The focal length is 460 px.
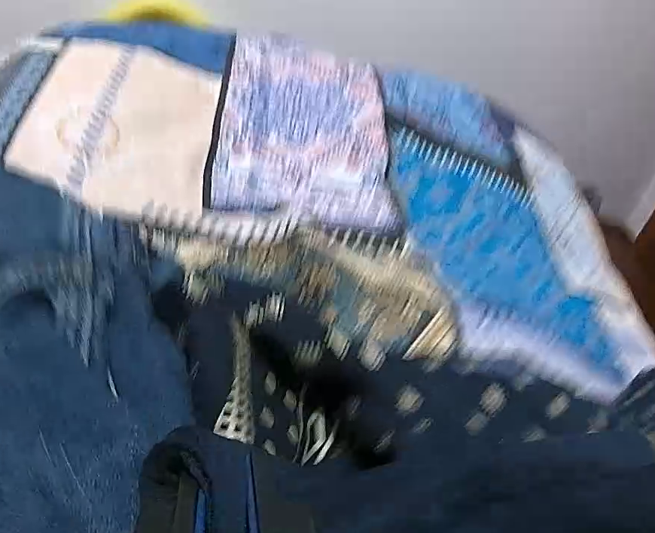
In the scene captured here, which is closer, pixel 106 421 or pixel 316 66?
pixel 106 421

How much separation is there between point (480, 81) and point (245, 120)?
1.180 metres

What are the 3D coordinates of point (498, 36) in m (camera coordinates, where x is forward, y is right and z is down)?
(1.244, 0.557, -0.720)

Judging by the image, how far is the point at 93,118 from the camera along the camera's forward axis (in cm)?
33.0

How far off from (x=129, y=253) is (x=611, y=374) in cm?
42.9

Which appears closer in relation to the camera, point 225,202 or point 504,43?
point 225,202

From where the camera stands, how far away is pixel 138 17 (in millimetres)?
999

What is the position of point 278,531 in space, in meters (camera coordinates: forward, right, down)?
(0.080, -0.008, 0.052)

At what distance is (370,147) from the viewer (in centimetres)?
44.3

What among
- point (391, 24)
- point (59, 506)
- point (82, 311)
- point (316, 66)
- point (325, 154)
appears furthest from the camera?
point (391, 24)

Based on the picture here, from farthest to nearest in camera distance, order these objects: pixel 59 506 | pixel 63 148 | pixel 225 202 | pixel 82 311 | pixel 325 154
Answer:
pixel 325 154, pixel 225 202, pixel 63 148, pixel 82 311, pixel 59 506

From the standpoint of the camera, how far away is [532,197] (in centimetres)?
54.4

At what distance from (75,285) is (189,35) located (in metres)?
0.428

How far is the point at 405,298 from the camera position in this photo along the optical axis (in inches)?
11.14

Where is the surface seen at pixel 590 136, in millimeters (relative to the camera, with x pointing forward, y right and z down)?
(1559, 1045, -545)

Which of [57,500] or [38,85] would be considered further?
[38,85]

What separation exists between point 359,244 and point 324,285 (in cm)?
7.5

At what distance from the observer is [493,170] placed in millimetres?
527

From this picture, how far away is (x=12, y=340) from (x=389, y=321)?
20.0 centimetres

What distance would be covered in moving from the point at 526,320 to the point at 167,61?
0.415 meters

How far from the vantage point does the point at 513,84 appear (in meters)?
1.371

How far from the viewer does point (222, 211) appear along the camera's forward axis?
35.4 centimetres

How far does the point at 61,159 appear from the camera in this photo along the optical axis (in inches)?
11.60
